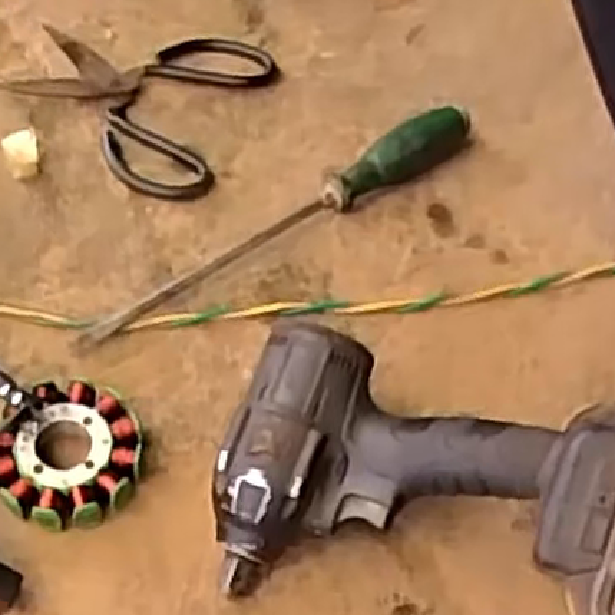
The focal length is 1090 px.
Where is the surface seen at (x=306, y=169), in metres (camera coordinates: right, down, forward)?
(-0.002, -0.095, 0.773)

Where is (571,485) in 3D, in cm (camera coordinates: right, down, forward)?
(12.4, 8.5, 52.9)

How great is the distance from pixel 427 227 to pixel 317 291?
3.63 inches

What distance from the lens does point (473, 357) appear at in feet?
2.213

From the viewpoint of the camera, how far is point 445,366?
66.9 centimetres

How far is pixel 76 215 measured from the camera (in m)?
0.719

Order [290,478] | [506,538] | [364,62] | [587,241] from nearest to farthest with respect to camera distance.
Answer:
[290,478] → [506,538] → [587,241] → [364,62]

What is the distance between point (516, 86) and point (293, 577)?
41.8cm

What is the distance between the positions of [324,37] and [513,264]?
0.245 metres

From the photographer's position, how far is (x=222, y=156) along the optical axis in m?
0.769

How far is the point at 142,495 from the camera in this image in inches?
23.62

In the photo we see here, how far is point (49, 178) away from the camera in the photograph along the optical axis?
747 mm

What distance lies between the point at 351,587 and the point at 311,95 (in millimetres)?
383

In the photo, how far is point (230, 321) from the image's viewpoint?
0.673 m

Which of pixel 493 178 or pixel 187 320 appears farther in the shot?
pixel 493 178

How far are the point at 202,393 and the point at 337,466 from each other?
0.121m

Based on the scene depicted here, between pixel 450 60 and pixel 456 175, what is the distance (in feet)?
0.354

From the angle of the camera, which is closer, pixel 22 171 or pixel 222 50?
pixel 22 171

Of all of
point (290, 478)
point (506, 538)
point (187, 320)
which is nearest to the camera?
point (290, 478)

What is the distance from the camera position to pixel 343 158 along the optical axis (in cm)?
78.4

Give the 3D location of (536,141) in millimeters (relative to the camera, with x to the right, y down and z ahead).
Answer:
(159, -115, 804)

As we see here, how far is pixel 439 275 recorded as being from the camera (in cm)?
71.5
